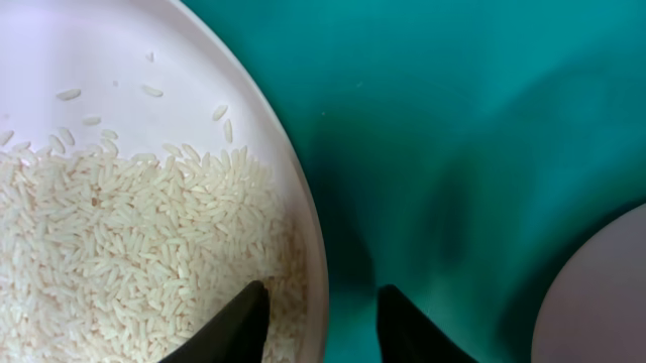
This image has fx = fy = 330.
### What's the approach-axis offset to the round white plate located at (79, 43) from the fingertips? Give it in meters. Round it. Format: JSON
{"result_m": 0.03}

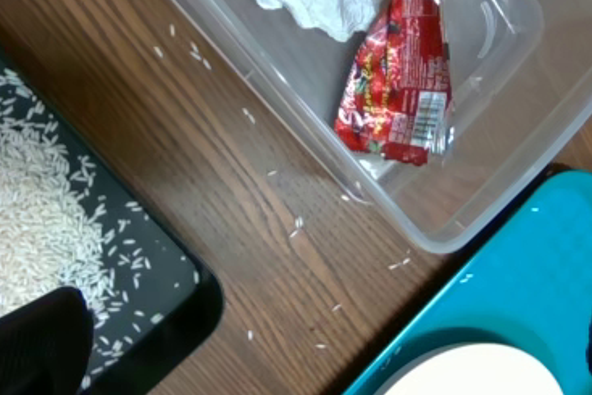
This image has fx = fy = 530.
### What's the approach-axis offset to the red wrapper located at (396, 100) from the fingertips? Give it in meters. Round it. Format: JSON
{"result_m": 0.22}

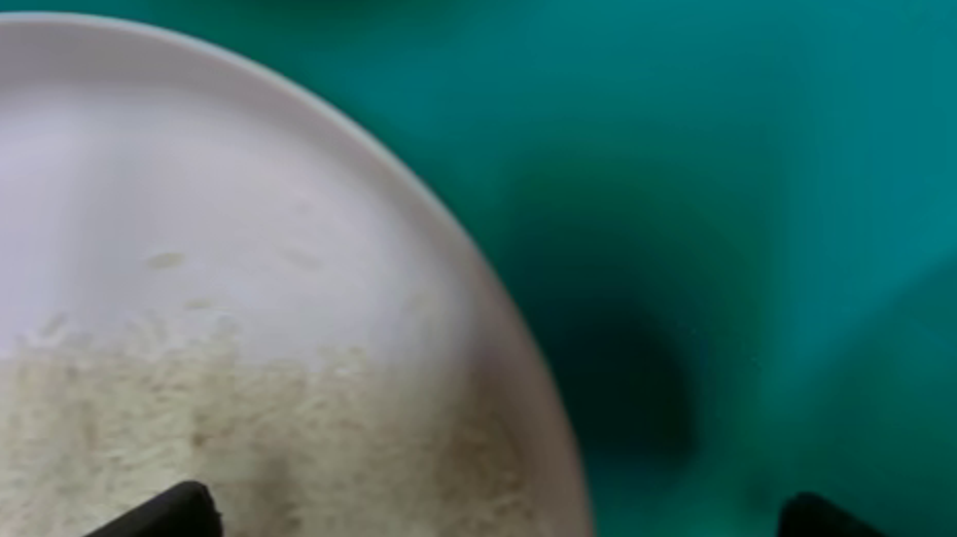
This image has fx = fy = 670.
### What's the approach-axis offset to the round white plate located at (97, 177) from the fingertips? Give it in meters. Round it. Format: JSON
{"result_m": 0.05}

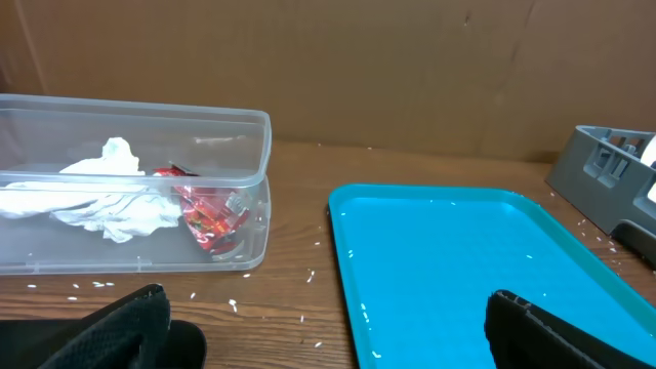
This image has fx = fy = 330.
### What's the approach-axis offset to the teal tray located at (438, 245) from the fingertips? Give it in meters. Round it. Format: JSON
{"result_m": 0.25}

